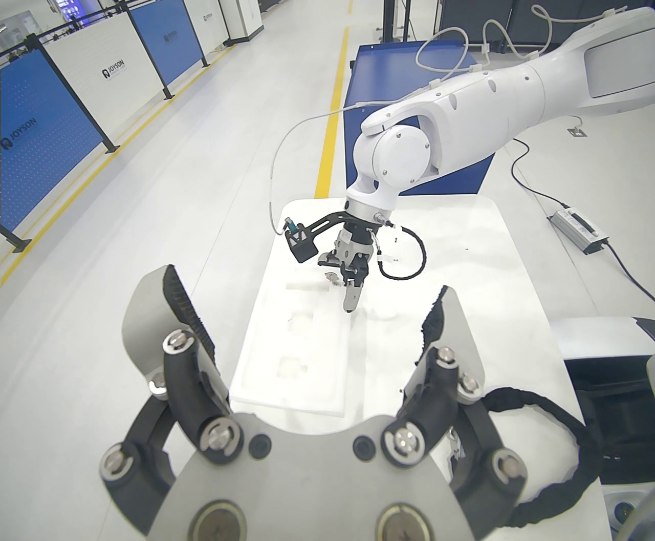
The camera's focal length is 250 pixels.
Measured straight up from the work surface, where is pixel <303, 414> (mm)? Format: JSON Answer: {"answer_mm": 21}
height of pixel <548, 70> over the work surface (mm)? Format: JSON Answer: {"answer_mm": 372}
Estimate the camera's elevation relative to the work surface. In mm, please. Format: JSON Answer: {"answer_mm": 473}
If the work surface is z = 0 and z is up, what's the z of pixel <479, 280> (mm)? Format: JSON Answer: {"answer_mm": 0}
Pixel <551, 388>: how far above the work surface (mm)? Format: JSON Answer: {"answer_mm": 0}
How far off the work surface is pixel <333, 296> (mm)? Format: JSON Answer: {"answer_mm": 32}
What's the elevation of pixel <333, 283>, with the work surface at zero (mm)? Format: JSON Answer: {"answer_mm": 33}
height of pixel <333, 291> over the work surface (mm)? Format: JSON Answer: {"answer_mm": 32}
